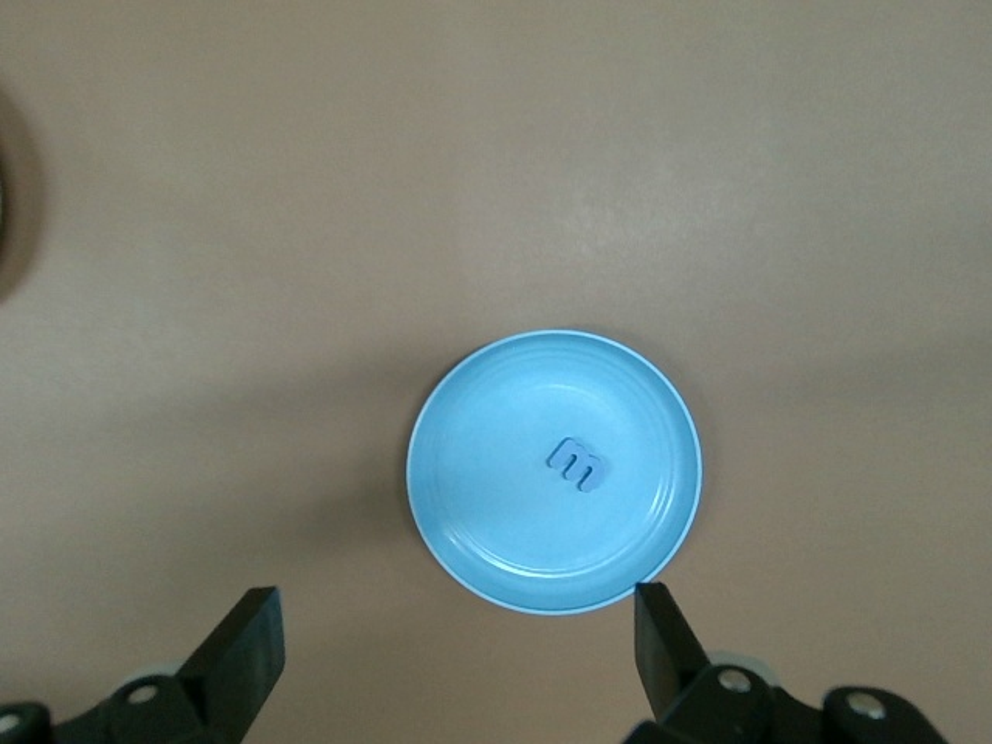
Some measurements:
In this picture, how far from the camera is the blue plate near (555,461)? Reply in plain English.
The distance between the lens and the blue plate is 0.416 m.
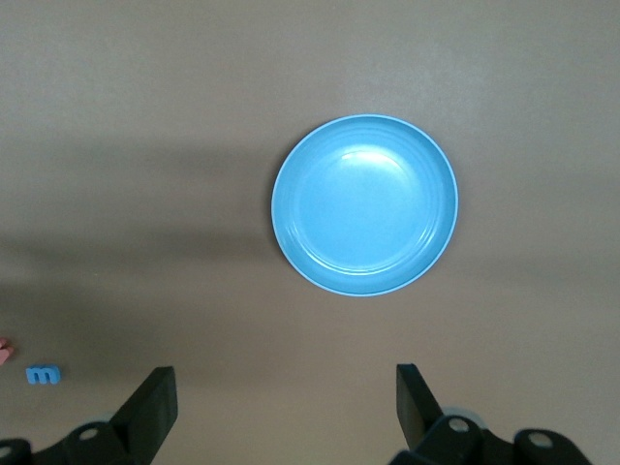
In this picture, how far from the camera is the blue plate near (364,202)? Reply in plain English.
The distance between the lens and the blue plate is 0.414 m.
